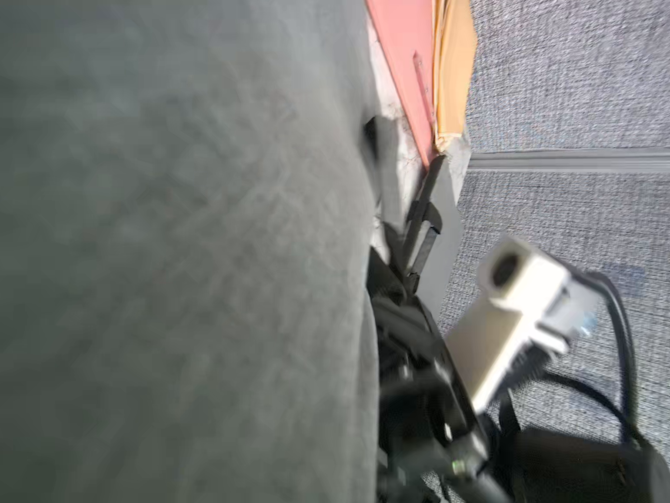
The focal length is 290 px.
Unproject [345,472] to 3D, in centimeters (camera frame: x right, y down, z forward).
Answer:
(0.2, 4.7, 6.7)

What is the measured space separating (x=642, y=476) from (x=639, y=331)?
695 mm

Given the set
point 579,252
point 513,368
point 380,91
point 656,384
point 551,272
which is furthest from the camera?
point 579,252

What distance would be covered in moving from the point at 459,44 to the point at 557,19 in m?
0.162

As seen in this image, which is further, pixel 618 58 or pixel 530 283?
pixel 618 58

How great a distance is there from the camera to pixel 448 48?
52.0 centimetres

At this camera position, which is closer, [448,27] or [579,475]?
[579,475]

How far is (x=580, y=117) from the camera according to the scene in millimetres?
690

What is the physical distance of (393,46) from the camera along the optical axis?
39.6 centimetres

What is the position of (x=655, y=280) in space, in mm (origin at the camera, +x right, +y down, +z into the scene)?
(661, 56, 663)

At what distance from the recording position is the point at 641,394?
0.619 m

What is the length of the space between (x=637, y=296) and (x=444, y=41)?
2.070 feet

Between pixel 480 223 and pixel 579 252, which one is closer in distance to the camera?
pixel 579 252

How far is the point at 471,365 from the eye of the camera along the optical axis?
17.0 cm

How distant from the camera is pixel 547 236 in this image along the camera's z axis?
772mm

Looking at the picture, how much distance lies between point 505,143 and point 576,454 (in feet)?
2.697

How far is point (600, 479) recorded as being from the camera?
0.489 feet

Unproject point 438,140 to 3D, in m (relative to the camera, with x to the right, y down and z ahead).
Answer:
(0.197, -0.199, 0.584)

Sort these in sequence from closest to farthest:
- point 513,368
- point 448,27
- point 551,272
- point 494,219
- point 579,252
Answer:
point 551,272, point 513,368, point 448,27, point 579,252, point 494,219

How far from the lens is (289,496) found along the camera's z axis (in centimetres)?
6.0

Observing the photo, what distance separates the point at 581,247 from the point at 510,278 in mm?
763

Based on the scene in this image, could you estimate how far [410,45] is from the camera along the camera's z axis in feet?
1.425

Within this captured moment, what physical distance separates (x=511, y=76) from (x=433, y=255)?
0.398 meters
